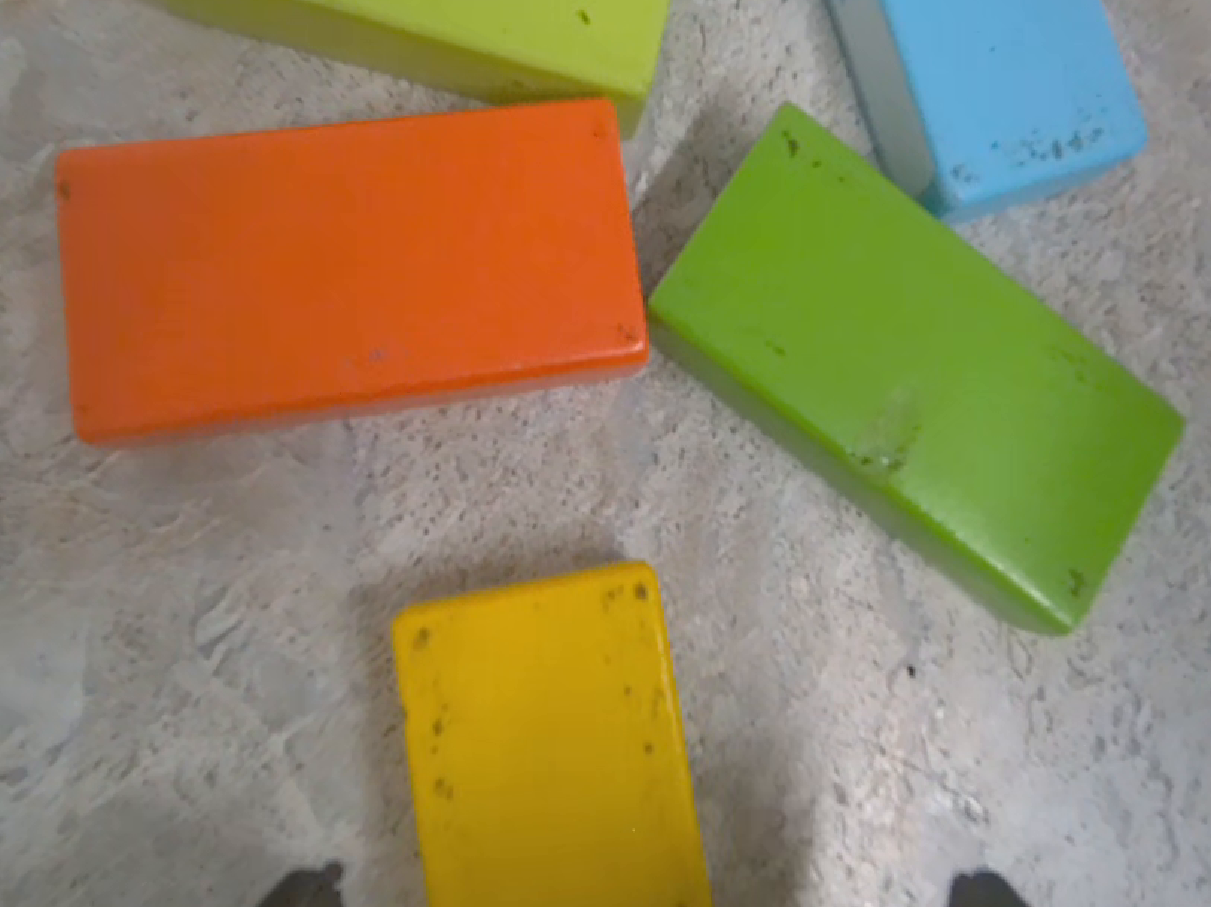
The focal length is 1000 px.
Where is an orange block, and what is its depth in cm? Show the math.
Position in the image: (344, 271)
Edges: (62, 299), (633, 243)
Size in the image = √((633 − 62)² + (299 − 243)²) = 574 px
Real size ≈ 5.6 cm
Depth = focal length × real size / size in the image = 1000 × 5.6 / 574 = 9.8 cm
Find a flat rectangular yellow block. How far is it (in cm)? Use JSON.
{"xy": [560, 748], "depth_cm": 9.9}
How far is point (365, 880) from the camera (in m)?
0.11
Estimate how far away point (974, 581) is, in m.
0.11
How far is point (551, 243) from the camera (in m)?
0.10
